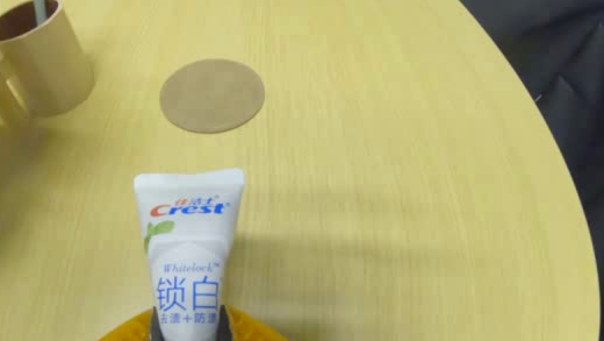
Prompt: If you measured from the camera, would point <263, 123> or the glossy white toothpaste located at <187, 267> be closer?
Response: The glossy white toothpaste located at <187, 267>

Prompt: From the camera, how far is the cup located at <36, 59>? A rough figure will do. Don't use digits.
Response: Two hundred thirty-eight millimetres

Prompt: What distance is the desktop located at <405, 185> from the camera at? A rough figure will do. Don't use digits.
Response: Two hundred ninety-six millimetres

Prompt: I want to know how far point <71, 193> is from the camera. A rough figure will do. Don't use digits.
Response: Two hundred fifty-seven millimetres

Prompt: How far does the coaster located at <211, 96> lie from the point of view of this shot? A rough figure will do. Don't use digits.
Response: Three hundred thirty millimetres

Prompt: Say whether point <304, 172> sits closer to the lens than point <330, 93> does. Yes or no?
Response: Yes

